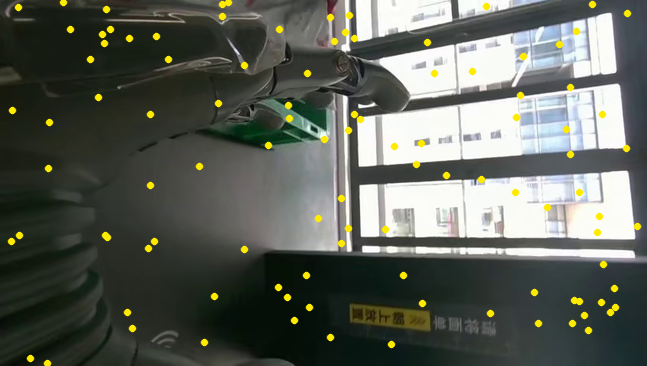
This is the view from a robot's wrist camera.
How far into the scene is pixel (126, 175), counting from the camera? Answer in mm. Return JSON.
{"result_mm": 254}
